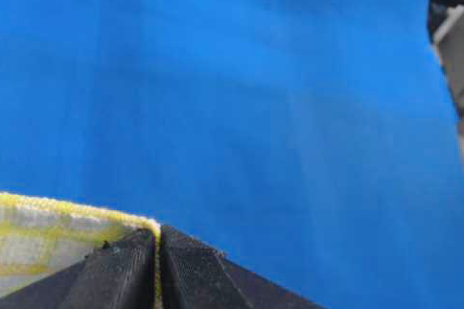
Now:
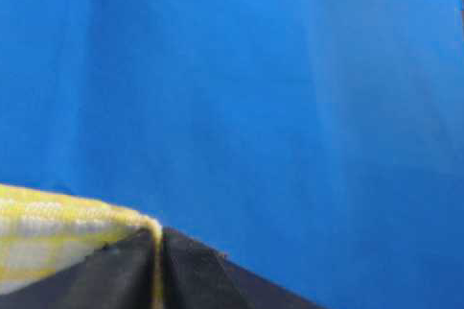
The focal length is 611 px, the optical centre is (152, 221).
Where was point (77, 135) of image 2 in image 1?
hidden
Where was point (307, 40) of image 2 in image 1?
[302, 157]
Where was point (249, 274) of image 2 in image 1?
on the gripper
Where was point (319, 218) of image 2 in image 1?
out of view
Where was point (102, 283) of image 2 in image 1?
on the gripper
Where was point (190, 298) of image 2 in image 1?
on the gripper
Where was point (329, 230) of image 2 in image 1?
out of view
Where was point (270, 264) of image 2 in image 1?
out of view
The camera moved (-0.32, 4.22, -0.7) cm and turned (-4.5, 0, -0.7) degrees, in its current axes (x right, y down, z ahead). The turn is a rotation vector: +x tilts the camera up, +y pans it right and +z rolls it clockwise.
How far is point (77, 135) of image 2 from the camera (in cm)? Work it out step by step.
Same point in image 1: hidden, so can't triangulate
Depth by eye ≈ 28.1 cm
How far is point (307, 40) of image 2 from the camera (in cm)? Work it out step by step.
Same point in image 1: (302, 157)
Lens distortion: small
Corrected for the turn = (302, 157) rotated by (4.5, 0, 0.7) degrees = (305, 110)
Shift in y = 110 - 40 = 70 px
Pixels from centre = 110 - 221 = -111 px
Depth = (focal length * move down - pixels from centre * move ahead) / shift = (611 * 4.22 - (-111) * (-0.7)) / 70 = (2578.42 - 77.7) / 70 = 2500.72 / 70 = 35.7 cm
